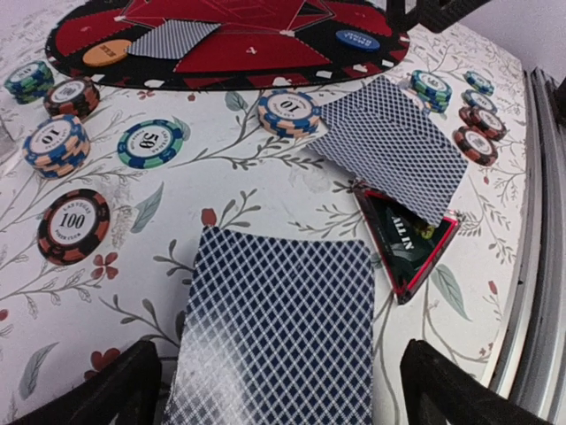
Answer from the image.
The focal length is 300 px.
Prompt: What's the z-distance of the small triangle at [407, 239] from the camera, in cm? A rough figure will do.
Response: 14

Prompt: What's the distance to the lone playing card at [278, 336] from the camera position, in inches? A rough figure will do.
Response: 3

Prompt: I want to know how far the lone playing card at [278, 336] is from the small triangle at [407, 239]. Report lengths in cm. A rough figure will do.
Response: 9

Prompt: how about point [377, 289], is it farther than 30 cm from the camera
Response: nope

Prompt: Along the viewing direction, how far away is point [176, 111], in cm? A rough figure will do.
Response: 18

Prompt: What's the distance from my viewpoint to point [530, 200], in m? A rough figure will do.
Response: 0.18

